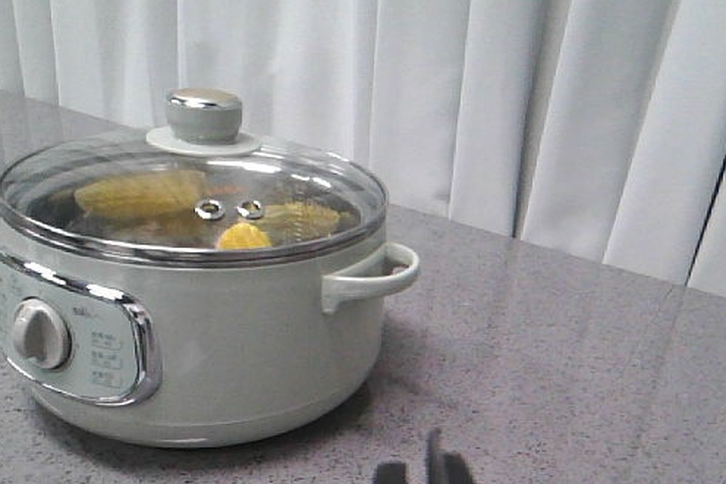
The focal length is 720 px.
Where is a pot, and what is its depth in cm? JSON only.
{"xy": [238, 351], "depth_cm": 39.9}
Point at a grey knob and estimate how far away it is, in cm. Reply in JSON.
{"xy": [204, 115], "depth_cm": 44.2}
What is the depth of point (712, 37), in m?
0.673
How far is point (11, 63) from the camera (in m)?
1.166
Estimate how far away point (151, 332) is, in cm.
38.0
